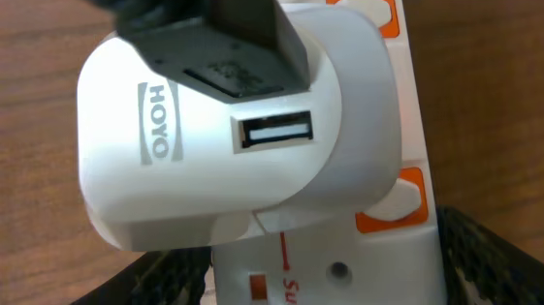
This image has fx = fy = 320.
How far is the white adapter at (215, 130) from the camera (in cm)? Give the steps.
Real size ≈ 6.5 cm
Edge pixels: (80, 155), (397, 98)
Size in pixels = √((397 - 80)² + (155 - 98)²) = 322 px
Depth = focal length × real size / size in pixels = 320 × 6.5 / 322 = 6.5 cm
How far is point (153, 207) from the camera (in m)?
0.062
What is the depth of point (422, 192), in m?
0.091
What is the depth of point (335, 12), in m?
0.061
